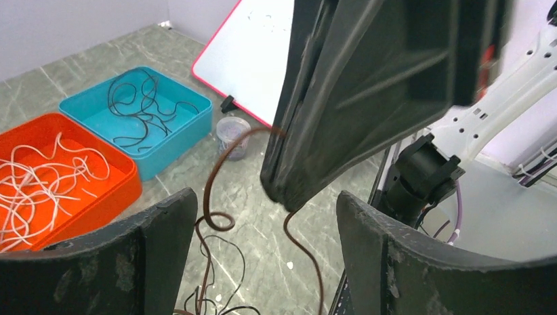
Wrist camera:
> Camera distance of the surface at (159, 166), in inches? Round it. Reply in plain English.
The surface at (159, 166) sits 19 inches from the camera.
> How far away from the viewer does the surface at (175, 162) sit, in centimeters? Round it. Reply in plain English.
From the lens, the surface at (175, 162) is about 50 centimeters away.
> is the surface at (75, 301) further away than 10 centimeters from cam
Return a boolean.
false
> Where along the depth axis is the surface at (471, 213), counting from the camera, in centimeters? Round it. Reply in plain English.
The surface at (471, 213) sits 55 centimeters from the camera.
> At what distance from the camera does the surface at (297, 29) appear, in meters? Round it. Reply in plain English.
Along the camera's viewing axis, the surface at (297, 29) is 0.10 meters out.
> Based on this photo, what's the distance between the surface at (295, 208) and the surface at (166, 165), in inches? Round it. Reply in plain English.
The surface at (295, 208) and the surface at (166, 165) are 17 inches apart.
